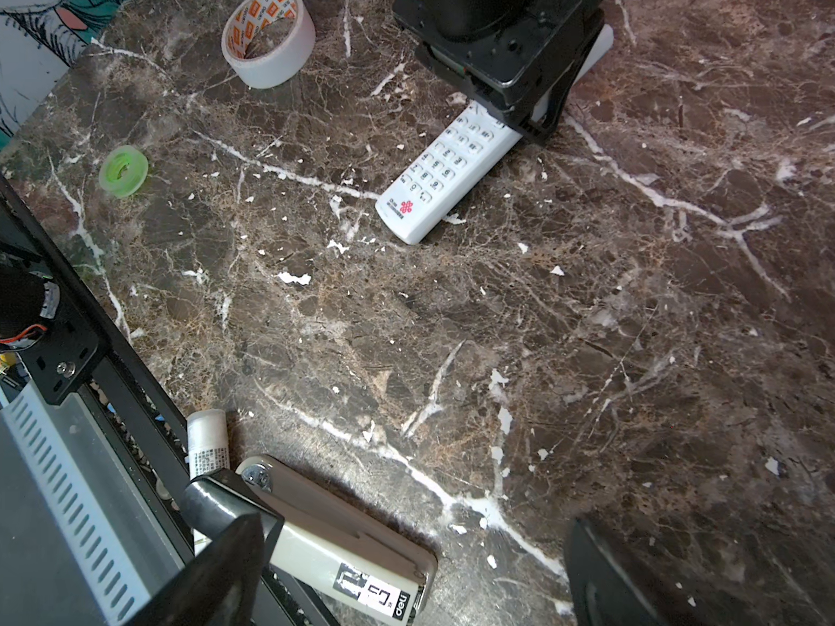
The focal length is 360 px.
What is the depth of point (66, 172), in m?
0.415
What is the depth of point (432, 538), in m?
0.226
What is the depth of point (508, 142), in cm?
25.1
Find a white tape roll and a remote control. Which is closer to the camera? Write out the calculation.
White tape roll: at (269, 69), depth ≈ 34.4 cm
Remote control: at (471, 146), depth ≈ 25.2 cm
Depths: 25.2 < 34.4
Closer to the camera: remote control
